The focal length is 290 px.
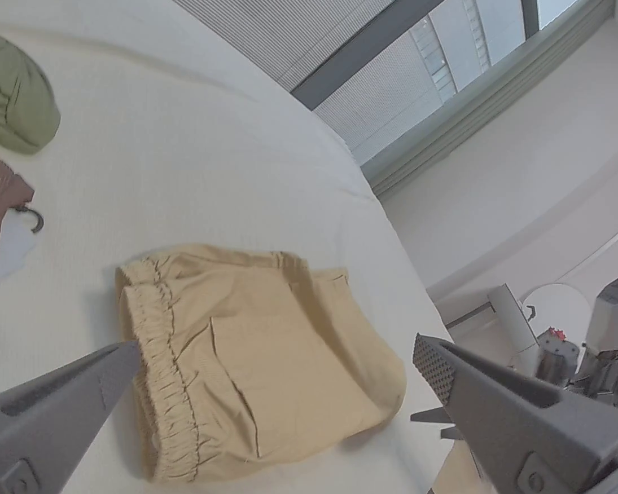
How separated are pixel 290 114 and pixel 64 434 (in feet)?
3.549

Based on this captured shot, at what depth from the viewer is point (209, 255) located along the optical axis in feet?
0.955

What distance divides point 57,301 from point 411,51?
1785mm

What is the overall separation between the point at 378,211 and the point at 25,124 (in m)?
1.268

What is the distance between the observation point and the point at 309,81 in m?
1.382

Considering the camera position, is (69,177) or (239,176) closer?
(69,177)

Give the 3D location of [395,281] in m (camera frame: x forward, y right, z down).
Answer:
(0.902, 0.265, 0.107)

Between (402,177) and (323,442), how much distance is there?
208.0 cm

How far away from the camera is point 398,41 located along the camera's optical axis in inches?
50.28

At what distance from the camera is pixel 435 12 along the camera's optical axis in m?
1.184

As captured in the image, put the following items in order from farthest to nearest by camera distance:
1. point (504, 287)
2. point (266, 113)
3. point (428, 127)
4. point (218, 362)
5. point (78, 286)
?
1. point (504, 287)
2. point (428, 127)
3. point (266, 113)
4. point (218, 362)
5. point (78, 286)

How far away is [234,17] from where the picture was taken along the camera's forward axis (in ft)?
3.193

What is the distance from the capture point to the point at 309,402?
0.926 ft

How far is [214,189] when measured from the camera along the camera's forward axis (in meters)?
0.391

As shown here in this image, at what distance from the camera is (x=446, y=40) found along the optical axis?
4.430 ft

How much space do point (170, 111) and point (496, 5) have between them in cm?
201.2

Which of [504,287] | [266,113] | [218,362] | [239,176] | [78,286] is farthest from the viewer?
[504,287]

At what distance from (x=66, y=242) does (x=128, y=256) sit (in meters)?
0.057

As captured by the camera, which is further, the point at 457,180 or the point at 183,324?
the point at 457,180

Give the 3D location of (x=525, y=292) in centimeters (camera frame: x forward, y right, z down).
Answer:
(218.4, 179.7, 43.2)

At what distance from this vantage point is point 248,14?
0.985 meters

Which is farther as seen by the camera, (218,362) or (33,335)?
(218,362)

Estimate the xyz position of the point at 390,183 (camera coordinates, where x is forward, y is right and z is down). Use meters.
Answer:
(2.108, 0.609, -0.454)
